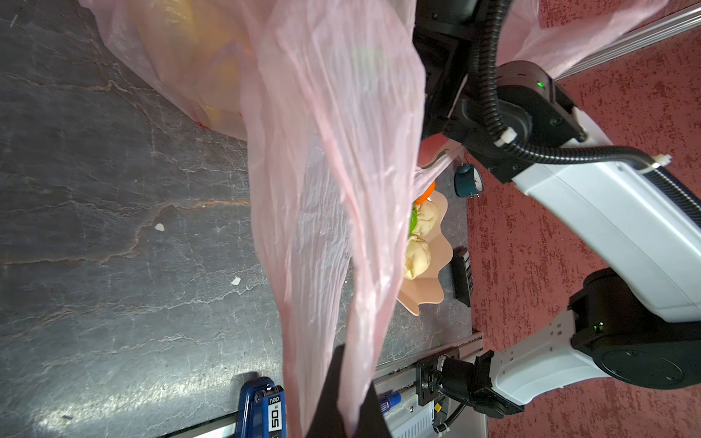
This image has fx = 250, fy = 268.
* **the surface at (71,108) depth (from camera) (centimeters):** 18
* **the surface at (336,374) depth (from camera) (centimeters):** 7
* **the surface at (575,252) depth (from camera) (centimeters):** 66
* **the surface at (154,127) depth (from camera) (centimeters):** 21
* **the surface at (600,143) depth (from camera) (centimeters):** 17
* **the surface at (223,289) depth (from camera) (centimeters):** 24
